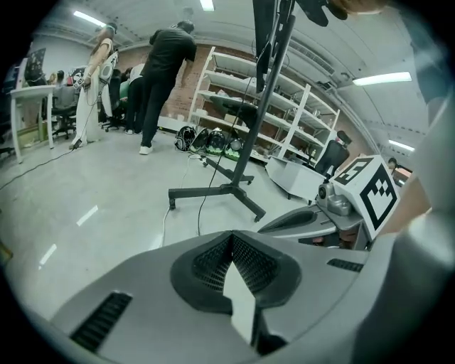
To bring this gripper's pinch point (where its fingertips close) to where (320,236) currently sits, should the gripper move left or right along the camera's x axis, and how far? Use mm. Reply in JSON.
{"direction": "right", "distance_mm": 99}

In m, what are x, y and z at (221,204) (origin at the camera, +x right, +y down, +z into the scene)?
(-0.049, 0.170, 0.739)

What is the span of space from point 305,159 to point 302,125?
104.8cm

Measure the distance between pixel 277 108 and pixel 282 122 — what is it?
756 mm

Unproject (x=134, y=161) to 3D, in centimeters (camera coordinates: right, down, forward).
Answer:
(-89.2, -18.2, 82.6)

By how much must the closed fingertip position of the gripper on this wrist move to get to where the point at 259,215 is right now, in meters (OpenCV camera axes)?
(0.189, 0.171, 0.531)

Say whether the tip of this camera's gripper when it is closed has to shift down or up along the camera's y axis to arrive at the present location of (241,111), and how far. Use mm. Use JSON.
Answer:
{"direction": "up", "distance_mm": 443}

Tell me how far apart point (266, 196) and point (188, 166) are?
34.47 inches

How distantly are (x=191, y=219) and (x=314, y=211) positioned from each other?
0.55m

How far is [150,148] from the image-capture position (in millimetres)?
1066

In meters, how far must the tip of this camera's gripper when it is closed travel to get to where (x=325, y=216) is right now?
0.12

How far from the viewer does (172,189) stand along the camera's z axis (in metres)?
0.53

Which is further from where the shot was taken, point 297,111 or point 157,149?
point 297,111

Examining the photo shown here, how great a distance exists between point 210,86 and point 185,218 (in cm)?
283.8

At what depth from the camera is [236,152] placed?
1.83 metres

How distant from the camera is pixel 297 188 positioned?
3.806ft

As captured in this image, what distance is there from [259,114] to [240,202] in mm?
628

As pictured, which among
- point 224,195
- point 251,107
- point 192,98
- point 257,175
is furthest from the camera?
point 192,98

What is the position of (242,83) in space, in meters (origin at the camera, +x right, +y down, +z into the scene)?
(0.258, -1.819, 1.628)

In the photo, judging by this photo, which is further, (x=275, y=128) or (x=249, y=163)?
(x=275, y=128)

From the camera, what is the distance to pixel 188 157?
4.366 ft

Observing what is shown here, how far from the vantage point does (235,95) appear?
6.913ft

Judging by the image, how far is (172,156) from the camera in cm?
119.6

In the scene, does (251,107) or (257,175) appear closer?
(251,107)

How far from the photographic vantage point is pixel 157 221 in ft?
1.49

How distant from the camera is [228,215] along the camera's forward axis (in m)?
0.67

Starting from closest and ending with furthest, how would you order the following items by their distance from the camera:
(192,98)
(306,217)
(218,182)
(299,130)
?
(306,217)
(218,182)
(299,130)
(192,98)
